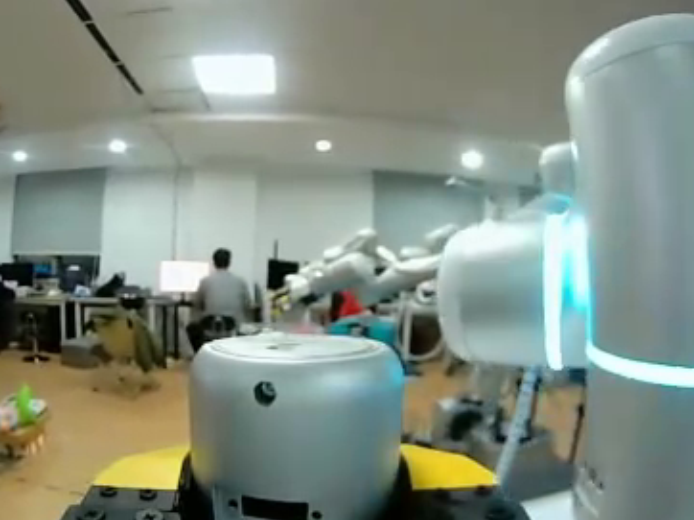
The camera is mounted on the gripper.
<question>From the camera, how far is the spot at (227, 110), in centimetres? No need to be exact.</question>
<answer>354 cm</answer>
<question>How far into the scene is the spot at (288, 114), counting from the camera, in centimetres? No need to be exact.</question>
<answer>371 cm</answer>
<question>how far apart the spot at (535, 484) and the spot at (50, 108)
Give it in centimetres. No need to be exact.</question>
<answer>423 cm</answer>
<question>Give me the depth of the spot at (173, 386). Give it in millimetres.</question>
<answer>3403 mm</answer>
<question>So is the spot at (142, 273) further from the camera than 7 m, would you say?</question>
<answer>No</answer>
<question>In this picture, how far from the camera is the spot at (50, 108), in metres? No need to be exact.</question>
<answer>2.86 m</answer>
